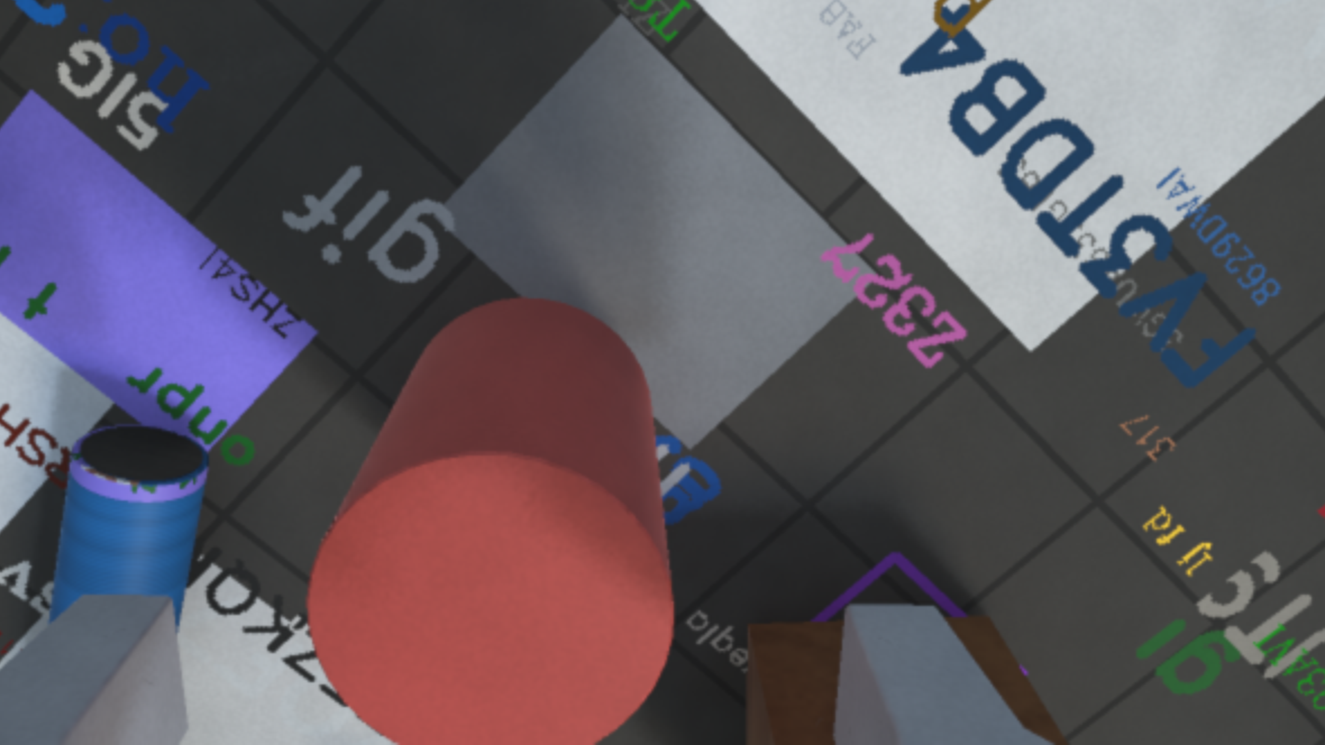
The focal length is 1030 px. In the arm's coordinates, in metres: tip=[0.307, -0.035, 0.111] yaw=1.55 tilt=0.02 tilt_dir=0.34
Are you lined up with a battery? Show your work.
Battery: pixel (129, 514)
Spot straight below the gripper: (541, 461)
Gap right in the image ≈ -0.056 m
Gap up in the image ≈ -0.001 m
Image right, in the arm's axes = (cos(yaw), sin(yaw)) = (cos(1.55), sin(1.55)) = (0.021, 1.000)
Image up, in the arm's axes = (-sin(yaw), cos(yaw)) = (-1.000, 0.021)
Move = gap right × image right + gap up × image up = -0.056 × (0.021, 1.000) + (-0.001) × (-1.000, 0.021) = (0.000, -0.056) m
New position = tip + move = (0.307, -0.035) + (0.000, -0.056) = (0.307, -0.091) m
Distance to move = √(0.000² + (-0.056)²) = 0.056 m
Lined up (within 0.02 m)? 0.056 ≥ 0.02, so no
